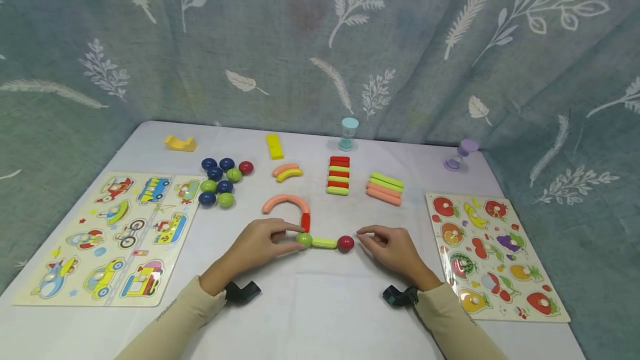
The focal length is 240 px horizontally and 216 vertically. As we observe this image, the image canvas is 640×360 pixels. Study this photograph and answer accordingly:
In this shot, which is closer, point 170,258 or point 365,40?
point 170,258

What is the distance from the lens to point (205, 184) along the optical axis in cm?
53.7

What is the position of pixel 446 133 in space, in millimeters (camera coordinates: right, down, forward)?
(348, -152, 732)

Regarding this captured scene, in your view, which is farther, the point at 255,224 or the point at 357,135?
the point at 357,135

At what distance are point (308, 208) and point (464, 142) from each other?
432 millimetres

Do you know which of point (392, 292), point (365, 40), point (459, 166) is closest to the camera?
point (392, 292)

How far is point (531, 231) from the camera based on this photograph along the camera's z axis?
557 mm

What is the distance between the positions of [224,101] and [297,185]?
314 mm

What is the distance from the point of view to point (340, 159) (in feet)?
2.121

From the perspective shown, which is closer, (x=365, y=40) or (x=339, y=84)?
(x=365, y=40)

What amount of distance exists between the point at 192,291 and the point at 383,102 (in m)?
0.586

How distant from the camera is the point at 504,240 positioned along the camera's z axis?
55.0 centimetres

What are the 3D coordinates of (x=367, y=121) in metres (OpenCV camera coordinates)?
(0.100, -0.178, 0.673)

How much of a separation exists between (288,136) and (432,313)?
22.31 inches

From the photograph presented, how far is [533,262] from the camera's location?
52.3cm

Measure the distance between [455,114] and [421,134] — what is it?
107 mm

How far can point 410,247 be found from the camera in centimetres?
46.3

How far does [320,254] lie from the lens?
1.617 feet

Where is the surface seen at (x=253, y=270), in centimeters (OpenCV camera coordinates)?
(-15.0, 19.2, 46.0)

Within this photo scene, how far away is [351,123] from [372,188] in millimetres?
191

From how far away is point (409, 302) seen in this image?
1.436ft

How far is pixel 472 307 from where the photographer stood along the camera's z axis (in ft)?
1.489

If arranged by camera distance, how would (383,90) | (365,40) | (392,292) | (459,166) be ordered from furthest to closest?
(459,166), (383,90), (365,40), (392,292)
